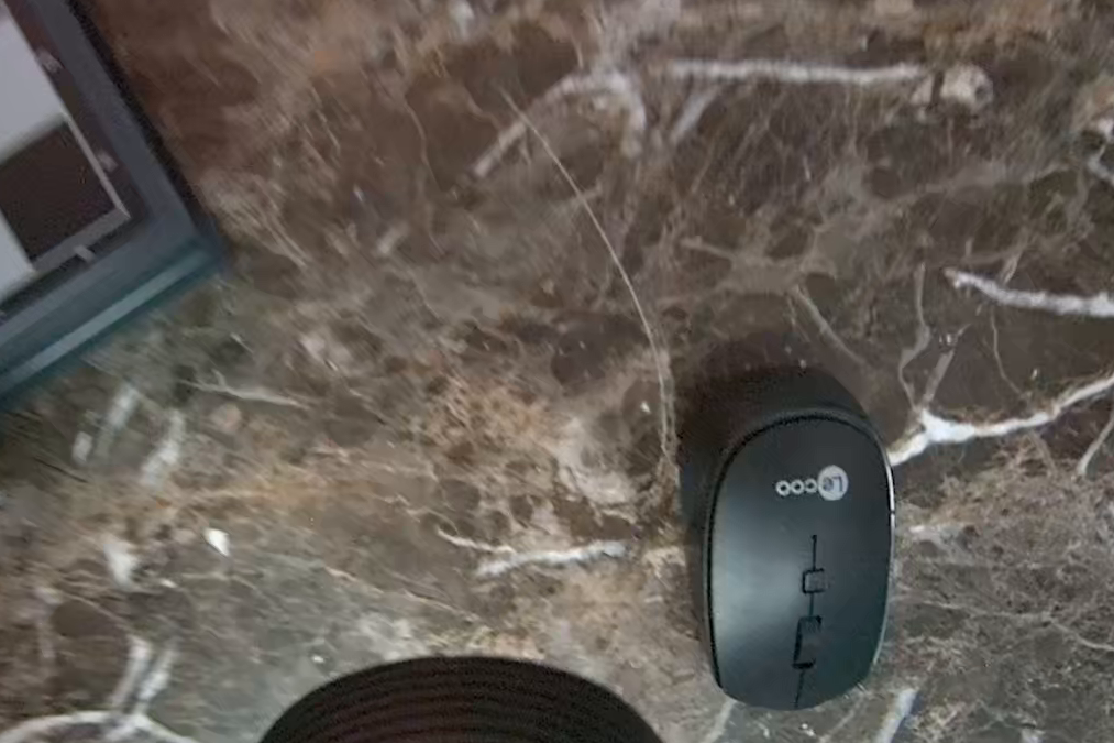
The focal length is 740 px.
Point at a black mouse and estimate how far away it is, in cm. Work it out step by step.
Location: (790, 500)
Edge pixels: (687, 549), (892, 527)
Size in the image = sqrt((892 - 687)^2 + (549 - 527)^2) = 206 px
True size: about 5.8 cm
Distance from the camera = focal length * true size / size in the image = 740 * 5.8 / 206 = 20.8 cm
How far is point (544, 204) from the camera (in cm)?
23.5
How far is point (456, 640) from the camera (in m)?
0.240
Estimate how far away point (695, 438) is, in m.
0.236
